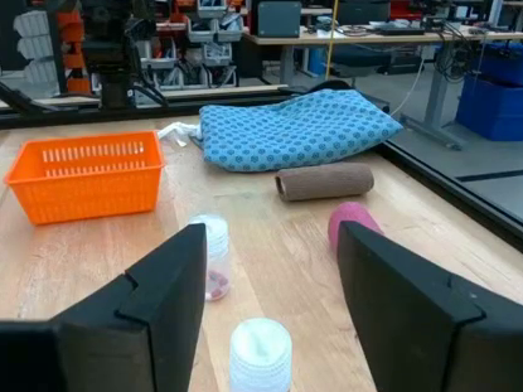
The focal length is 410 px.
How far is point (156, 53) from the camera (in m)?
2.291
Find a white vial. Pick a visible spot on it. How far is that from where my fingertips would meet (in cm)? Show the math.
Where the fingertips would meet: at (270, 240), depth ≈ 10.9 cm
White vial: at (217, 253), depth ≈ 29.8 cm
Ahead = object depth - fingertip depth = 29.8 - 10.9 = 18.9 cm
Right of the fingertips ≈ -2.0 cm
Down from the fingertips ≈ 4.2 cm
Distance = √(ahead² + right² + down²) = √(18.9² + (-2.0)² + 4.2²) = 19.5 cm
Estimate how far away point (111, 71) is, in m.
0.688
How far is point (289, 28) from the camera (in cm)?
222.5
